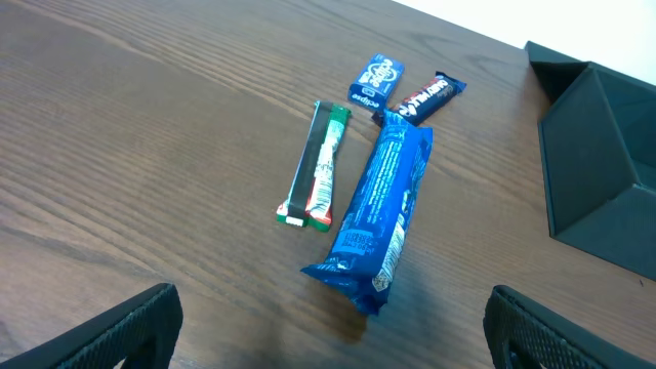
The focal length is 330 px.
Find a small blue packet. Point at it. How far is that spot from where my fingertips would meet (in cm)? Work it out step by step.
Where the fingertips would meet: at (327, 303), depth ~ 9.5 cm
Small blue packet: at (374, 83), depth ~ 33.8 cm
Forward = object depth - fingertip depth = 33.8 - 9.5 = 24.3 cm
Right of the fingertips ~ 4.6 cm
Down from the fingertips ~ -13.7 cm
Total distance = sqrt(forward**2 + right**2 + down**2) = sqrt(24.3**2 + 4.6**2 + (-13.7)**2) = 28.3 cm
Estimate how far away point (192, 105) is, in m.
0.298
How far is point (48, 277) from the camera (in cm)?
19.0
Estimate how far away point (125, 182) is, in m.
0.238
